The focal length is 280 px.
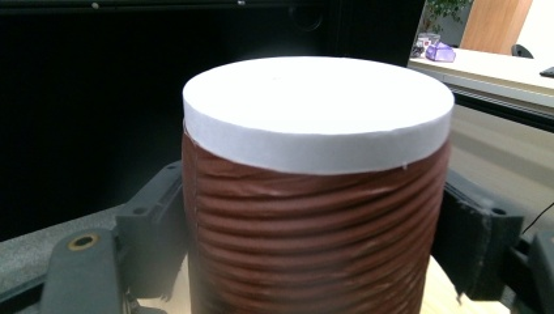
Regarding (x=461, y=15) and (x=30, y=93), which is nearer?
(x=30, y=93)

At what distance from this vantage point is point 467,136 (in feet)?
4.387

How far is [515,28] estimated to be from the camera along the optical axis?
3.023m

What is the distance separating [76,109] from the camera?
1.038 m

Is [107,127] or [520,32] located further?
[520,32]

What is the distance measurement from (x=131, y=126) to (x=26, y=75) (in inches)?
14.02

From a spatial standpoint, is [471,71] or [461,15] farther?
[461,15]

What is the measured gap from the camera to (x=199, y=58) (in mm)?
1173

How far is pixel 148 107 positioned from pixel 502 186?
62.11 inches

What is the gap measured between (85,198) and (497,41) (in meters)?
4.087

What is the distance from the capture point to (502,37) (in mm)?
3076

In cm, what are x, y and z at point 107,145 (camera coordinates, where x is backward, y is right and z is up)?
(-115.6, -68.9, 4.7)

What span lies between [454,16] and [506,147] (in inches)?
130.98

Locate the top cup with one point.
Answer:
[314, 221]

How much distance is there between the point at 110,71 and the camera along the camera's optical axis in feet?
3.397

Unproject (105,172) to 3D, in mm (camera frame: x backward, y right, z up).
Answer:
(-1202, -728, -63)

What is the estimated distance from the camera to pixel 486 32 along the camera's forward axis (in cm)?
323.2

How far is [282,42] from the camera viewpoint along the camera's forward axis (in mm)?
1335
